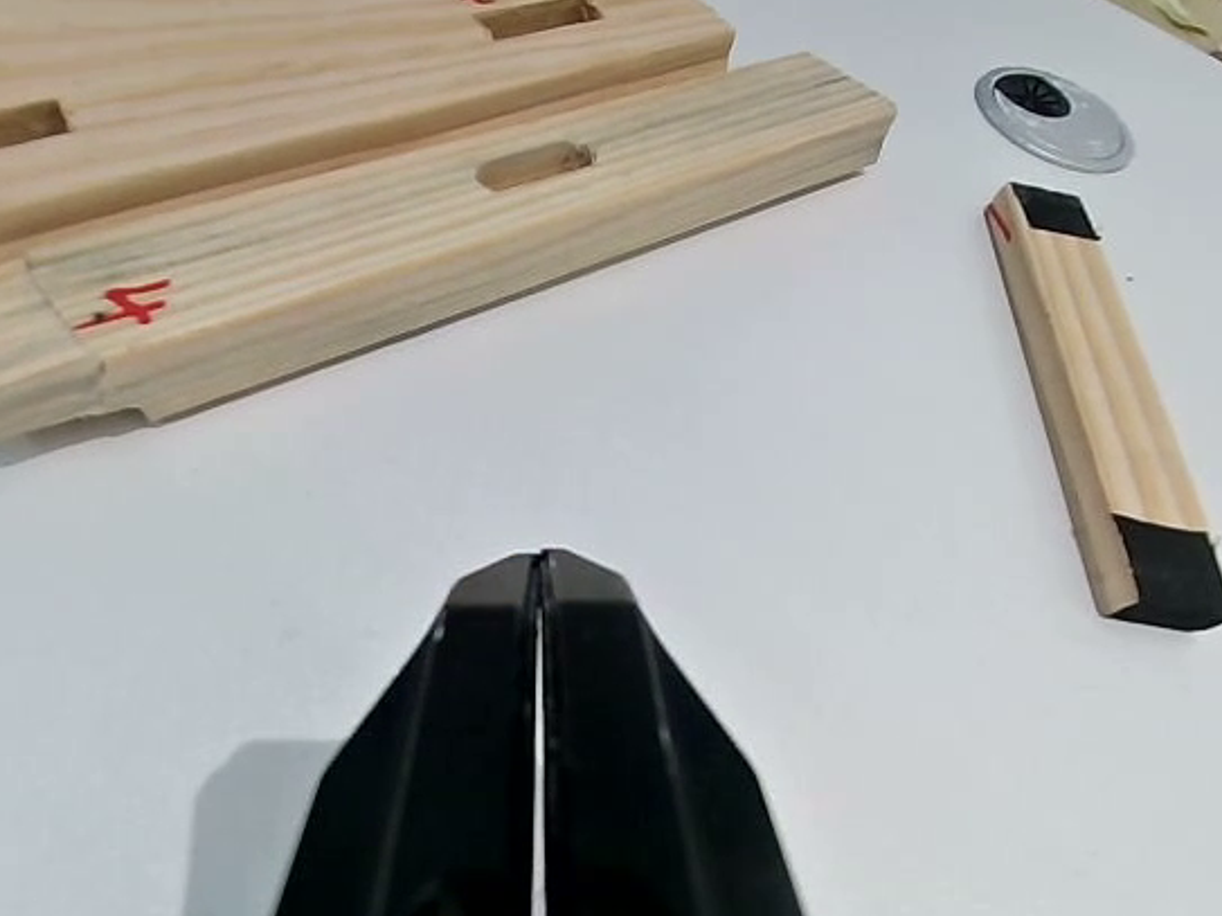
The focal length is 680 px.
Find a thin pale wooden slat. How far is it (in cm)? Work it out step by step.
Position in the image: (293, 277)
Endpoints: (375, 162), (427, 325)
Size in pixels = sqrt((427 - 375)^2 + (325 - 162)^2) = 171 px
Physical size: about 3.7 cm
Depth = focal length * physical size / size in pixels = 680 * 3.7 / 171 = 14.7 cm
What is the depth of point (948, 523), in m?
0.153
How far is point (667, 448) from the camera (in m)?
0.153
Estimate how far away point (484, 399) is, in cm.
15.3
